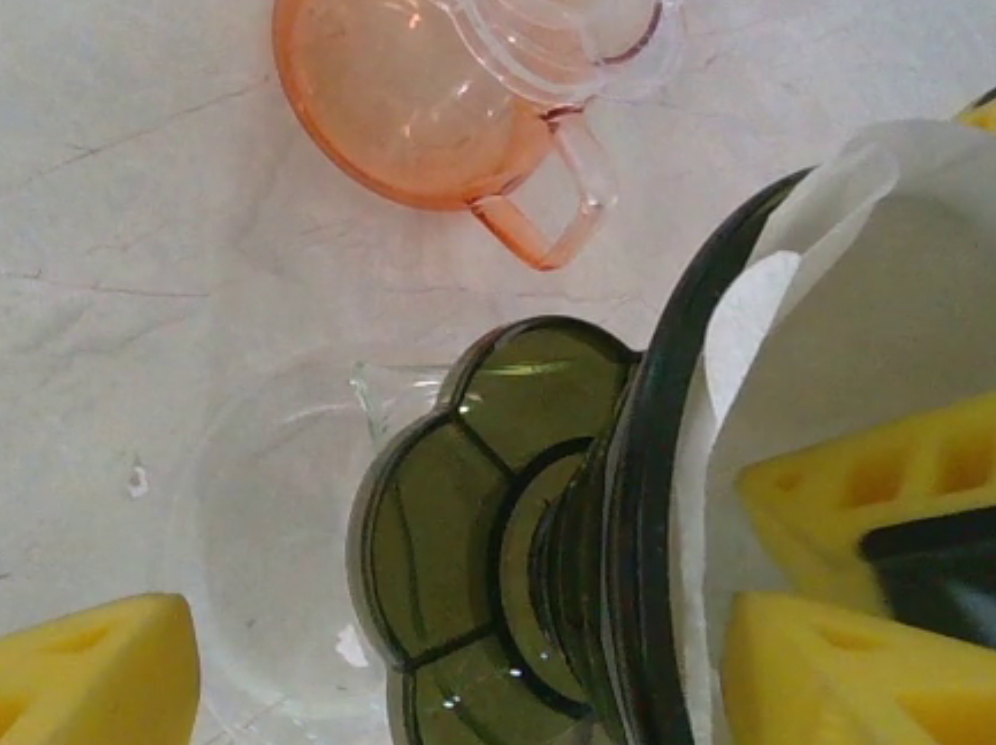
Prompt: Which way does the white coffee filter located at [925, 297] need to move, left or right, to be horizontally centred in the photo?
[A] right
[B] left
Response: [B]

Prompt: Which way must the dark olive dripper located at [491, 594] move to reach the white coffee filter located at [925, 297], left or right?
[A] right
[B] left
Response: [A]

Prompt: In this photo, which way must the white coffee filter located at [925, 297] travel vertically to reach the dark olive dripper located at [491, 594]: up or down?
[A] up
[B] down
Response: [B]

